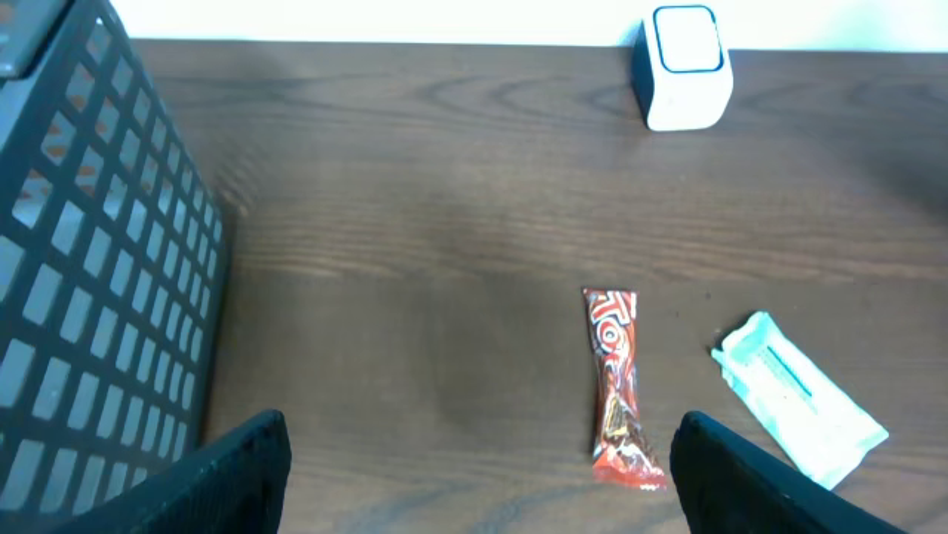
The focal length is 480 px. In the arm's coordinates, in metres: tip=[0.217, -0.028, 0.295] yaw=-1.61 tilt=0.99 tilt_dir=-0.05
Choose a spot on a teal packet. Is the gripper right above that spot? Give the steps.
Teal packet: pixel (824, 430)
Spot straight below the gripper: (462, 520)
Gap right in the picture ≈ 0.281 m
Gap up in the picture ≈ 0.063 m
Picture right, in the arm's axes = (cos(yaw), sin(yaw)) = (cos(-1.61), sin(-1.61)) = (-0.039, -0.999)
Picture up, in the arm's axes = (-sin(yaw), cos(yaw)) = (0.999, -0.039)
Move = gap right × picture right + gap up × picture up = 0.281 × (-0.039, -0.999) + 0.063 × (0.999, -0.039) = (0.052, -0.283) m
New position = tip + move = (0.217, -0.028) + (0.052, -0.283) = (0.269, -0.311) m
Length of the move = √(0.052² + (-0.283)²) = 0.288 m
Lined up (within 0.02 m)? 0.288 ≥ 0.02, so no
